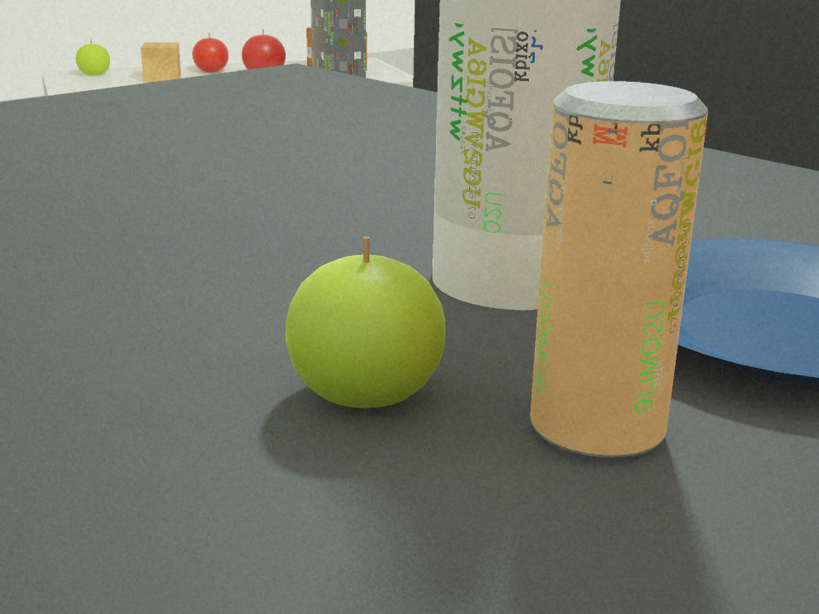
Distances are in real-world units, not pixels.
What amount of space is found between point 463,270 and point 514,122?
0.270 feet

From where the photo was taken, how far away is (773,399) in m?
0.44

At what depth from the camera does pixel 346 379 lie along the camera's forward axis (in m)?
0.40

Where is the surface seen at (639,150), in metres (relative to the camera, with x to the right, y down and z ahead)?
(0.076, -0.051, 0.340)

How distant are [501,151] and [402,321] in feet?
0.45

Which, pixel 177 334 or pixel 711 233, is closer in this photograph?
pixel 177 334

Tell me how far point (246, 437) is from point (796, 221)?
43.0 centimetres

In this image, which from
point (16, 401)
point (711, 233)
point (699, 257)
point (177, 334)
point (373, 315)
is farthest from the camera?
point (711, 233)

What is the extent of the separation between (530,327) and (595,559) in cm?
18.6

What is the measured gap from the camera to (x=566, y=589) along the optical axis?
0.32 metres

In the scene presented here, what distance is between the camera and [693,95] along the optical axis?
1.174 ft

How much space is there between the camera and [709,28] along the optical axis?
1050 millimetres

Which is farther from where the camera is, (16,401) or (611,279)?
(16,401)

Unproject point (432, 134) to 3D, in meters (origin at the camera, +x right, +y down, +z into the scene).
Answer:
(0.020, -0.148, 0.885)

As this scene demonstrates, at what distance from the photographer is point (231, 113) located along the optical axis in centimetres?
94.6

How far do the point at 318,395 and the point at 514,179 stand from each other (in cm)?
14.8

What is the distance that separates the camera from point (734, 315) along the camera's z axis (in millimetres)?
513

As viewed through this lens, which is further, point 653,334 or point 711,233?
point 711,233

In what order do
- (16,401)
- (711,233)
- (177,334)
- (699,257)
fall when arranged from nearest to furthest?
(16,401)
(177,334)
(699,257)
(711,233)

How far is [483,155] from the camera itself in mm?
501

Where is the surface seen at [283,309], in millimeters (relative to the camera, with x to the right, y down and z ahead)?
(-63, 2, 520)

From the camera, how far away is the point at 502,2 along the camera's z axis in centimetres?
47.1

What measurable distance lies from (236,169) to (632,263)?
0.47m
